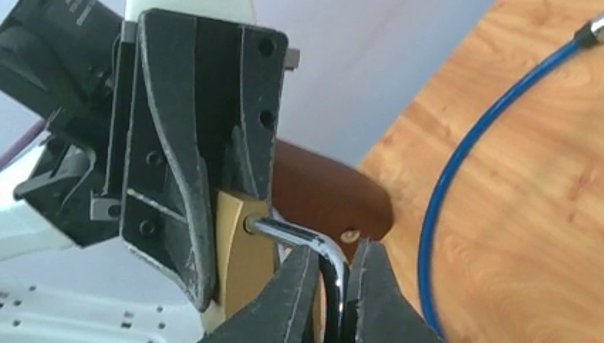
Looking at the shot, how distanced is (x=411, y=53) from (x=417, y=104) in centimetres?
8.5

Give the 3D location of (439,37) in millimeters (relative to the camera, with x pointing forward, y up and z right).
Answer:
(831, 184, 192)

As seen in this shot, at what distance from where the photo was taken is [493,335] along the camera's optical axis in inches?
19.59

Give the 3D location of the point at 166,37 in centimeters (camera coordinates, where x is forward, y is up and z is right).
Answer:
(25.0, 5.3, -5.3)

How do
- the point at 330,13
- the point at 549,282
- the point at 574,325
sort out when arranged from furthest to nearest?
the point at 330,13 > the point at 549,282 > the point at 574,325

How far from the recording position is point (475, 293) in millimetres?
537

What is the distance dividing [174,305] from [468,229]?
0.944 feet

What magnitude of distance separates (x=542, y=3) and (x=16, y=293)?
0.625 meters

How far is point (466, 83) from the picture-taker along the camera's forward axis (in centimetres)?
72.8

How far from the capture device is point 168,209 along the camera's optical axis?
246mm

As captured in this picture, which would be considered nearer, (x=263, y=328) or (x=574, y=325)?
(x=263, y=328)

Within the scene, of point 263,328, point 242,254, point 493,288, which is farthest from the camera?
point 493,288

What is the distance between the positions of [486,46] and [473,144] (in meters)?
0.158

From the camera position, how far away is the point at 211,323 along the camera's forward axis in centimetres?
21.2

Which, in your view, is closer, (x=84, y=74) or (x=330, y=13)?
(x=84, y=74)

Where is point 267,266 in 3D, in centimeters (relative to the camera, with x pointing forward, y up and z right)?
(21.1, -3.3, -1.1)

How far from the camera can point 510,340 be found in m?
0.481

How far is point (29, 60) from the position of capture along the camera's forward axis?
0.324 metres

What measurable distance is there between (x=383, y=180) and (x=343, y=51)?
0.182 m

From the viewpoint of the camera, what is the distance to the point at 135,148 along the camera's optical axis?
0.262 metres

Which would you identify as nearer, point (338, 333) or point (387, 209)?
point (338, 333)

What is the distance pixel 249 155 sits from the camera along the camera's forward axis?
0.808 feet

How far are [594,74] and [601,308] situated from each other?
9.70 inches
